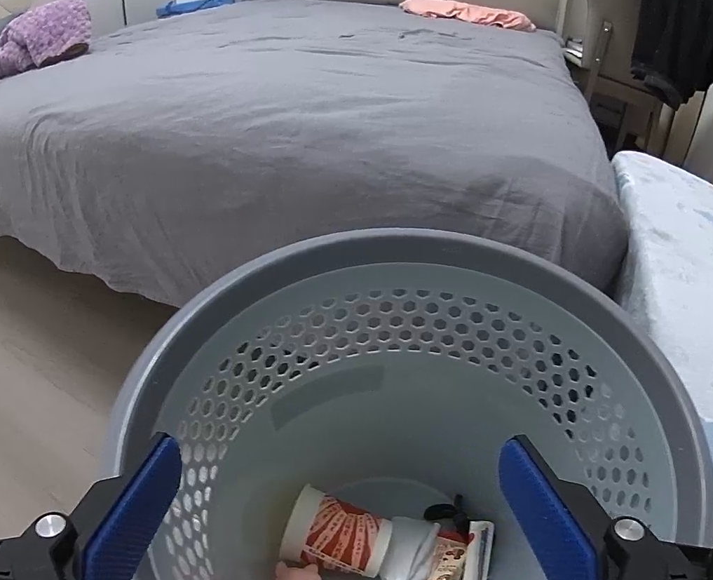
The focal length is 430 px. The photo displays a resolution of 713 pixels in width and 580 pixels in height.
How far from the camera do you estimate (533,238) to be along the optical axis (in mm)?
315

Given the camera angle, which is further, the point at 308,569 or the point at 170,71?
the point at 170,71

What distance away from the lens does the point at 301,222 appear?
1.257 ft

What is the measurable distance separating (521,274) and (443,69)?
1.369ft

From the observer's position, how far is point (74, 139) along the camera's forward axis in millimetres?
462

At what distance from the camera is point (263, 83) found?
447 millimetres

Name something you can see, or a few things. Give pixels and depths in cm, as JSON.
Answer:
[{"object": "large bed", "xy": [270, 132], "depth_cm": 37.7}, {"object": "grey basket", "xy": [410, 272], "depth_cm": 25.4}]

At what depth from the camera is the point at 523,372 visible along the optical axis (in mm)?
262

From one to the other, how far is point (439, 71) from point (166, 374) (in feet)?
1.681

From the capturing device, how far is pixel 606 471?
0.655ft

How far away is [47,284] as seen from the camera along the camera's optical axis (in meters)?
0.903

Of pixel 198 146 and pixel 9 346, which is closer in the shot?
pixel 198 146

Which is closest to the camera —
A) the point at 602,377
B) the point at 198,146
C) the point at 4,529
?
the point at 602,377

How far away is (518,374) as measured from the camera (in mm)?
265

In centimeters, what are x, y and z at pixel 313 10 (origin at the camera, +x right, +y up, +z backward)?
(-15.7, 110.5, -143.4)

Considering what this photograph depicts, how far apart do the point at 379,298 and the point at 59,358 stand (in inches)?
31.49

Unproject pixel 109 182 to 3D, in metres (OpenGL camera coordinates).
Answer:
(-0.308, 0.141, -0.467)

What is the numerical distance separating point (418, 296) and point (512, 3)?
2.108m
